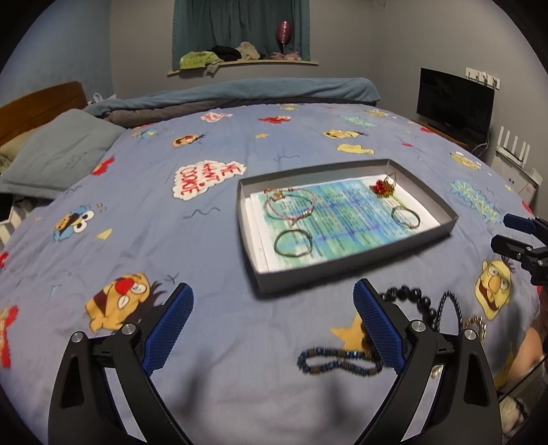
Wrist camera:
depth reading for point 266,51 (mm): 2044
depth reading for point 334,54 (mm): 1768
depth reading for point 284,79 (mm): 1025
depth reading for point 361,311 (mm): 100
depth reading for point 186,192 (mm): 355
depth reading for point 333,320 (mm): 178
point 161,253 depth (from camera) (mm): 250
